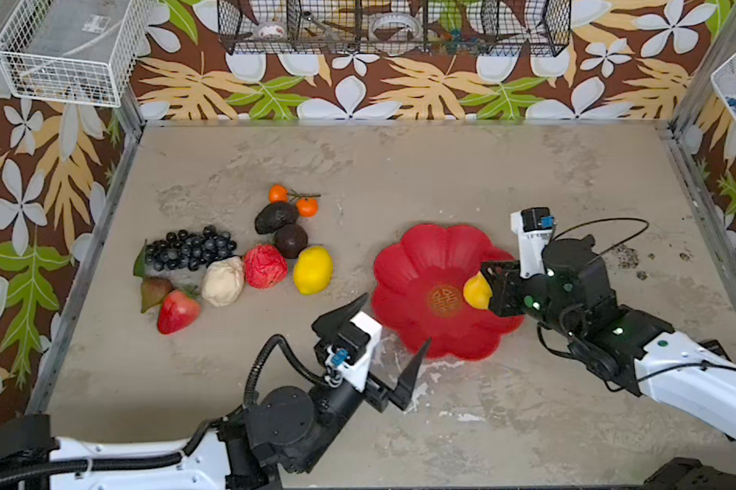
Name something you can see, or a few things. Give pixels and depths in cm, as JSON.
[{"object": "black grape bunch", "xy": [180, 250], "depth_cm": 97.4}, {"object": "white wire basket", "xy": [72, 26], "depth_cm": 86.9}, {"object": "dark avocado", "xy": [269, 217], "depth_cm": 101.2}, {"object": "orange tangerine pair", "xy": [307, 204], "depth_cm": 105.8}, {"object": "red strawberry", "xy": [179, 309], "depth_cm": 91.3}, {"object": "red green fig", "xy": [154, 288], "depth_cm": 93.4}]
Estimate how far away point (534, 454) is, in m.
0.820
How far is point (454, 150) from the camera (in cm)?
118.6
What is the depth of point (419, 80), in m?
1.175
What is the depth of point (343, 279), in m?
0.993
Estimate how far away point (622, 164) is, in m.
1.172
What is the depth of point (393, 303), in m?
0.939
